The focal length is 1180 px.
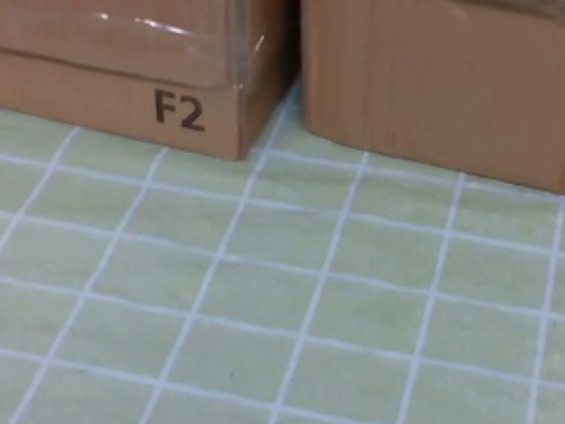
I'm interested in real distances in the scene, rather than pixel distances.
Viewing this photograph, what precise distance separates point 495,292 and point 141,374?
0.512 ft

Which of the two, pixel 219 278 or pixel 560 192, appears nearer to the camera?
pixel 219 278

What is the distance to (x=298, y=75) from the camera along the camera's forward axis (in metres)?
0.62

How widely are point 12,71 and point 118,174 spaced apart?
0.07 m

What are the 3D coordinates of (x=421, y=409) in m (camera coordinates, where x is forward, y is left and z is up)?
(0.457, -0.054, -0.077)

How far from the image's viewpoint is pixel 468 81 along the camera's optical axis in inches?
20.92

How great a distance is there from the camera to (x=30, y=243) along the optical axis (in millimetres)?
530

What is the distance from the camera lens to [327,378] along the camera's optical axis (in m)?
0.47

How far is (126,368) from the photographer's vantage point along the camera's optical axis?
1.547 feet

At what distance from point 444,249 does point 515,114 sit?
2.67 inches

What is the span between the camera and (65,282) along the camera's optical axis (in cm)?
51.0

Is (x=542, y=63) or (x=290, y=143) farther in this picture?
(x=290, y=143)

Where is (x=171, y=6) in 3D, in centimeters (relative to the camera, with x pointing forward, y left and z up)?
(52.3, 4.8, 8.9)

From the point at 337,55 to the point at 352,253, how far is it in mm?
93

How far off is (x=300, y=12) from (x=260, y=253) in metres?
0.11

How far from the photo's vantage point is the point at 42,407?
456 mm

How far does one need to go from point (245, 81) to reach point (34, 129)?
0.389ft

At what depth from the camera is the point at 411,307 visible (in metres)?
0.50

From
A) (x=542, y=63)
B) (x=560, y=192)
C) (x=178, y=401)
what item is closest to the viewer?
(x=178, y=401)

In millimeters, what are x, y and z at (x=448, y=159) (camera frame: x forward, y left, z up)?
(566, -79, 25)

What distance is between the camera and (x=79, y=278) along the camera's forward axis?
51.3cm

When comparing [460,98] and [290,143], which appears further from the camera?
[290,143]

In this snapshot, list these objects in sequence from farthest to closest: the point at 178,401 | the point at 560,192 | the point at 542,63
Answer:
the point at 560,192, the point at 542,63, the point at 178,401
